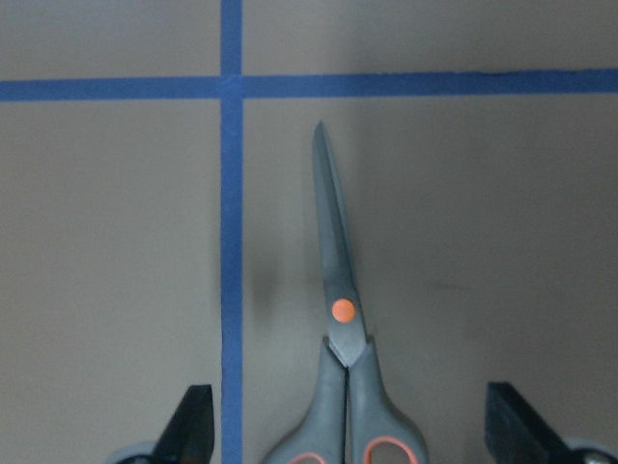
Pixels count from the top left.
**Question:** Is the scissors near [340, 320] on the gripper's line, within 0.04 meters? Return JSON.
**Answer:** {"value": true}

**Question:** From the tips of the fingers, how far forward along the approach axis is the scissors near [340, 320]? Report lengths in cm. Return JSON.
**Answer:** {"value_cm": 3.5}

